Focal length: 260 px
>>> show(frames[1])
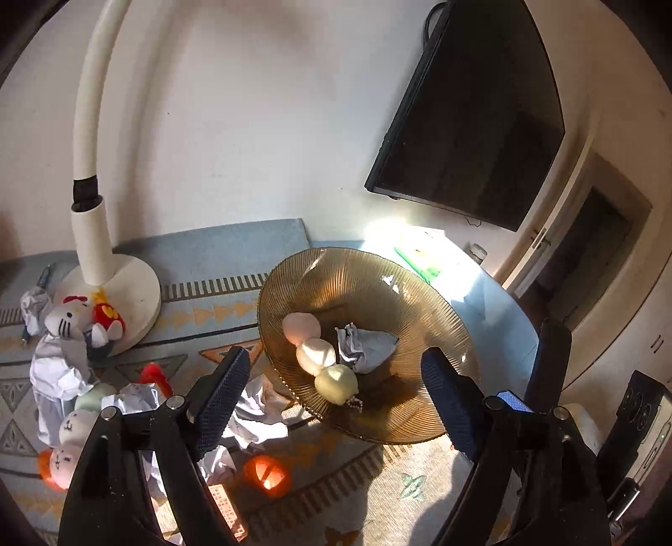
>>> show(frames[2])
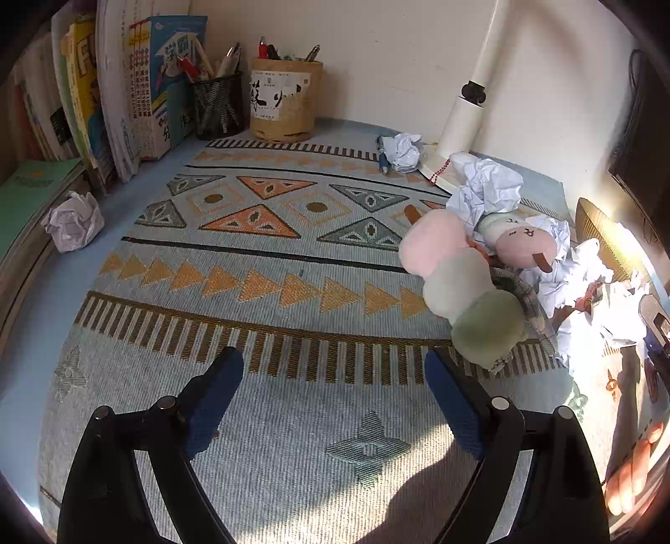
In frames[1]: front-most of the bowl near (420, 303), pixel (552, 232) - The bowl near (420, 303).
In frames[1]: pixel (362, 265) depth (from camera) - 379 millimeters.
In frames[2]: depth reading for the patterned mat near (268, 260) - 182 millimeters.
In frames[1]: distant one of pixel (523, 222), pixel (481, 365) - Pixel (523, 222).
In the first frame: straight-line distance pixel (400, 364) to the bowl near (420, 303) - 99 millimeters.
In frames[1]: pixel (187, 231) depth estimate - 341 millimeters.
